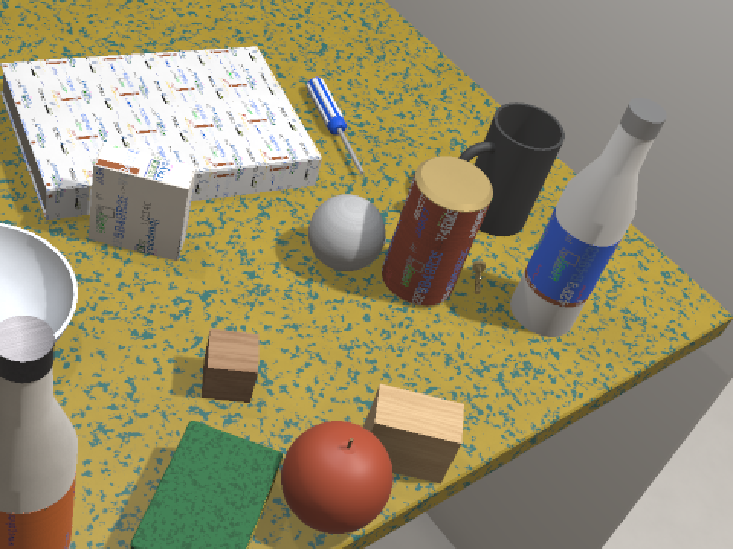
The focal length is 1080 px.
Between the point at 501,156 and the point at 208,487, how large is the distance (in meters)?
0.417

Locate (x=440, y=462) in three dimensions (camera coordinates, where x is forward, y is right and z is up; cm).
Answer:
(80.0, 5.5, -14.0)

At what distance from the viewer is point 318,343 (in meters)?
0.887

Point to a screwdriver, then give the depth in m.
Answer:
[330, 113], 1.074 m

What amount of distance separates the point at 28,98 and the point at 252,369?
34.8 centimetres

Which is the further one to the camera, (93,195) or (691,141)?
(691,141)

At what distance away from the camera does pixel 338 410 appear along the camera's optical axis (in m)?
0.844

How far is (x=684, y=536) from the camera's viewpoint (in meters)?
1.815

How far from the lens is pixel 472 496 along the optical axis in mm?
1613

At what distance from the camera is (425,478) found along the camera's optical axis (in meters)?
0.815

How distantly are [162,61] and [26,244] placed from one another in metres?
0.275

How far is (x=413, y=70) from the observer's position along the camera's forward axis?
46.88 inches

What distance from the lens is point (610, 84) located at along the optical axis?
1.169 m

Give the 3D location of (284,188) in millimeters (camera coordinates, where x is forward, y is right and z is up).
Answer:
(1007, -76, 80)

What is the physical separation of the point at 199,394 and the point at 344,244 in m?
0.179

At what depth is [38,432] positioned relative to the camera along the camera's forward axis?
1.869 ft
